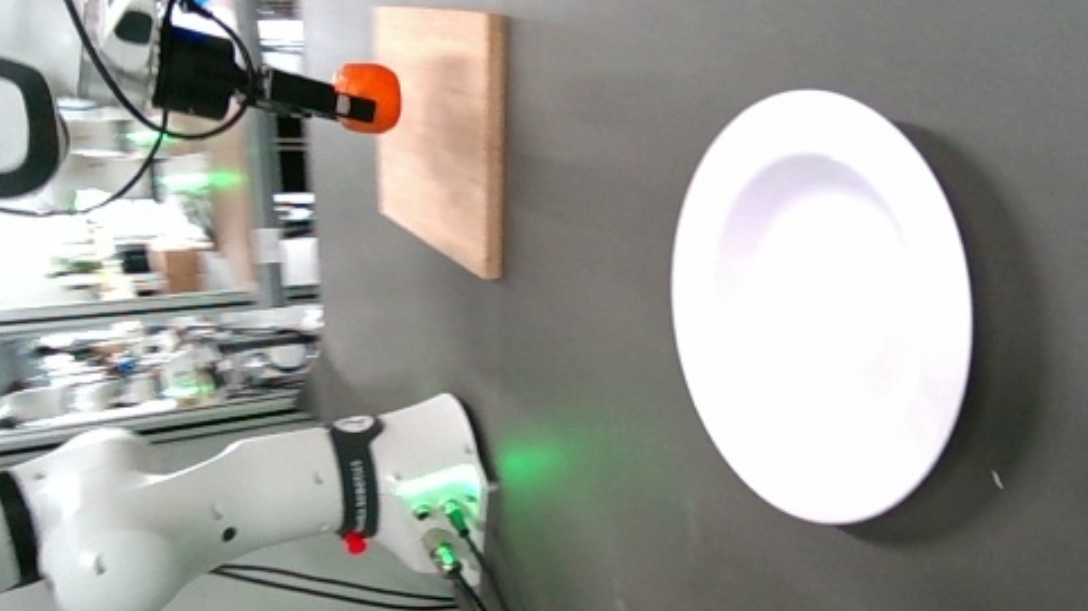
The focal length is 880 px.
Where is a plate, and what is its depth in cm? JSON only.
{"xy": [824, 338], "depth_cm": 46.2}
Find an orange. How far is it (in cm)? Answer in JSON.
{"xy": [387, 98], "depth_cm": 85.4}
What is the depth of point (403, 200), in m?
0.995
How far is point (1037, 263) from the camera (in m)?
0.368
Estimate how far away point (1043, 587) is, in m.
0.385
